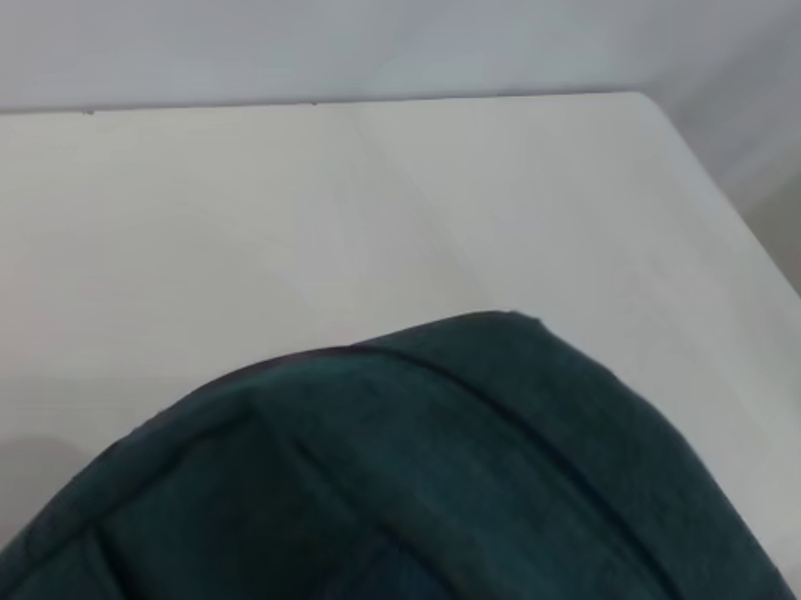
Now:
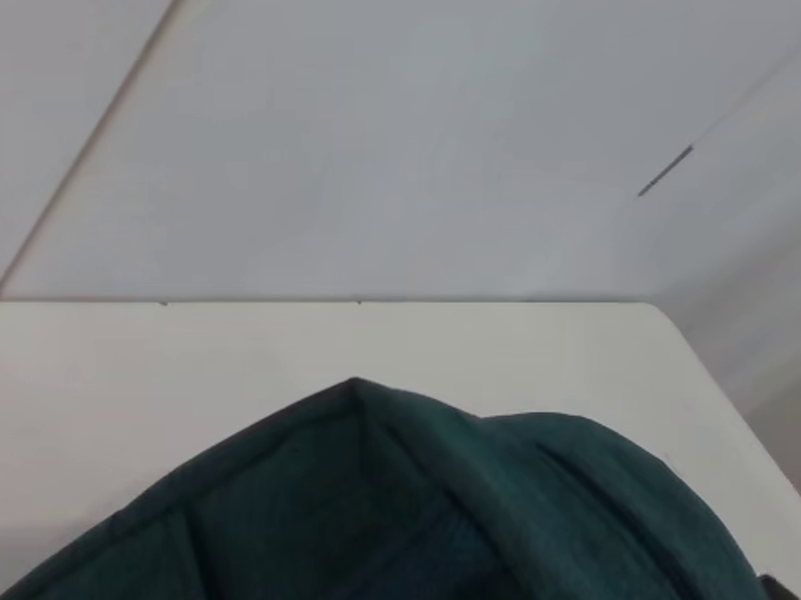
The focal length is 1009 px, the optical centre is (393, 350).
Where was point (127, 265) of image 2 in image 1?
[39, 70]
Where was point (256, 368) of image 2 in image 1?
[199, 180]
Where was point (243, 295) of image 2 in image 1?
[179, 100]
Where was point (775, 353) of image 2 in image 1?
[775, 142]
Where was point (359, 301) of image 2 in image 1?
[313, 104]
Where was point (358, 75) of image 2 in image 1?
out of view
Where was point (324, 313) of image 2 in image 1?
[274, 118]
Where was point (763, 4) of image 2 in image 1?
out of view
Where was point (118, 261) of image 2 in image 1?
[28, 66]
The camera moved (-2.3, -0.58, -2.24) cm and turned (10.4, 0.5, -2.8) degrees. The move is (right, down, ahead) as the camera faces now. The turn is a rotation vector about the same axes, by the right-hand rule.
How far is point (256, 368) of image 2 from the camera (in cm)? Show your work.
Match in image 1: (199, 180)
Lens distortion: small
Without the rotation = (199, 180) rotated by (-10.4, -0.5, 2.8) degrees = (197, 355)
Shift in x = 197 − 256 = -59 px
Pixels from centre = 197 − 393 = -196 px
Depth = (focal length × move right − pixels from centre × move ahead) ÷ shift = (1009 × (-2.3) − (-196) × (-2.24)) ÷ (-59) = (-2320.7 − 439.04) ÷ (-59) = -2759.74 ÷ (-59) = 46.8 cm
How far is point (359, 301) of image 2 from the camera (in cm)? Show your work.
Match in image 1: (313, 104)
Lens distortion: small
Without the rotation = (313, 104) rotated by (-10.4, -0.5, 2.8) degrees = (314, 288)
Shift in x = 314 − 359 = -45 px
Pixels from centre = 314 − 393 = -79 px
Depth = (focal length × move right − pixels from centre × move ahead) ÷ shift = (1009 × (-2.3) − (-79) × (-2.24)) ÷ (-45) = (-2320.7 − 176.96) ÷ (-45) = -2497.66 ÷ (-45) = 55.5 cm
